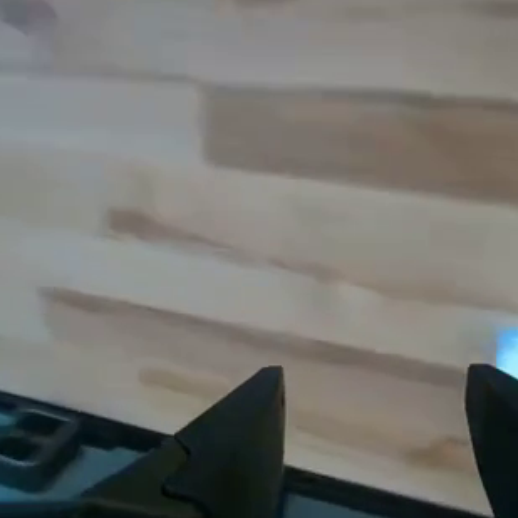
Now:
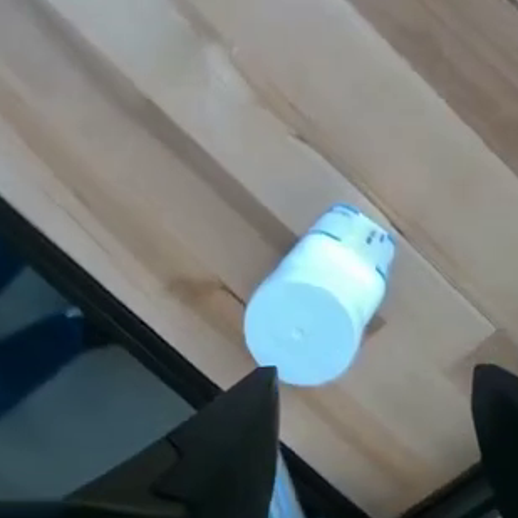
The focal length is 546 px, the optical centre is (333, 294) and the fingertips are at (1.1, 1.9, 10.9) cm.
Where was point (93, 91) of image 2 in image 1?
[277, 357]
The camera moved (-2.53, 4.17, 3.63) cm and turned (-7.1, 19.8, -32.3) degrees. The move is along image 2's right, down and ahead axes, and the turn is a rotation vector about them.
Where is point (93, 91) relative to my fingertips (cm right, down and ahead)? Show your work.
Same point in image 1: (277, 357)
Lens distortion: small
With the camera's turn undone = (277, 357) rotated by (7.1, -19.8, 32.3) degrees = (72, 195)
Shift in y = 195 - 91 = 104 px
Pixels from centre = 195 - 294 = -99 px
Depth = (focal length · move down - pixels from centre · move ahead) / shift = (546 · 4.17 - (-99) · 3.63) / 104 = (2276.82 - (-359.37)) / 104 = 2636.19 / 104 = 25.3 cm
Right of the camera ≈ -11.3 cm
Down from the camera ≈ -9.6 cm
From the fingertips = (right, down, depth) - fingertips = (-11.3, -9.6, 25.3) - (1.1, 1.9, 10.9) = (-12.4, -11.5, 14.4) cm
Would the fingertips close on that exact spot? no
